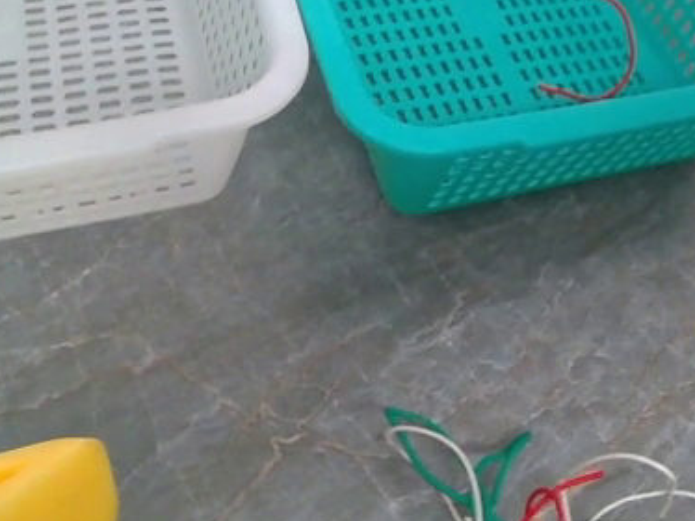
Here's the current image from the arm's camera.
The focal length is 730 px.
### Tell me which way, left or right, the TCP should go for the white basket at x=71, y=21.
left

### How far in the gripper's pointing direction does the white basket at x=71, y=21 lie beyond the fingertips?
33.2 cm

